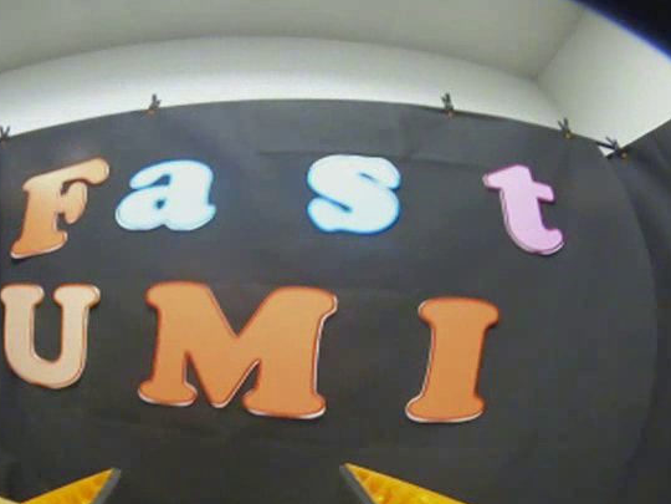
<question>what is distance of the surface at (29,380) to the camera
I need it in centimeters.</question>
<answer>69.5 centimeters</answer>
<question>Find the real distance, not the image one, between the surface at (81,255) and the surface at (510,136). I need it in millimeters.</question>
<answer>1145 millimeters</answer>
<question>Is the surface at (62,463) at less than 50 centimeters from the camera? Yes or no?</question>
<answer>no</answer>
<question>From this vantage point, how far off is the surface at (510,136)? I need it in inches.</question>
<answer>39.7 inches</answer>
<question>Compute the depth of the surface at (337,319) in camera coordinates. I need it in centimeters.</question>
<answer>77.9 centimeters</answer>
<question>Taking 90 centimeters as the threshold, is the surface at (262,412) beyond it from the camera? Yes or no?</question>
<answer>no</answer>
